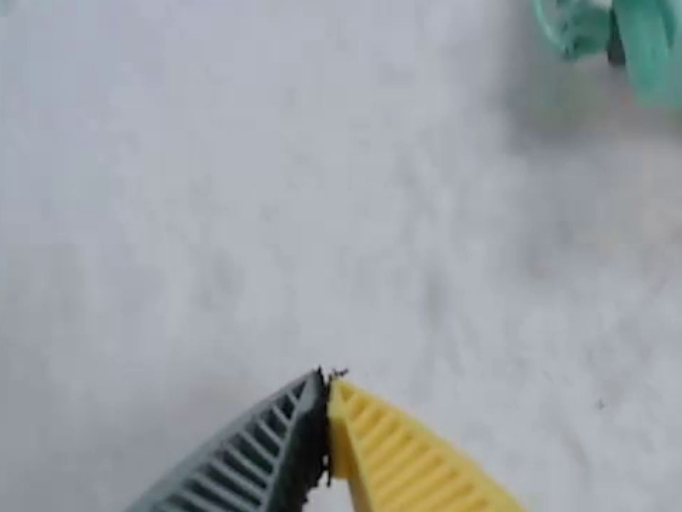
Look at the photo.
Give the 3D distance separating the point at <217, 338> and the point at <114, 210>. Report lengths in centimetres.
~5.8 centimeters

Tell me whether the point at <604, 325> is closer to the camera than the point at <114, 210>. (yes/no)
yes

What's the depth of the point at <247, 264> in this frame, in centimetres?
~19.2 centimeters

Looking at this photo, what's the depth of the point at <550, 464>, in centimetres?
~15.3 centimeters

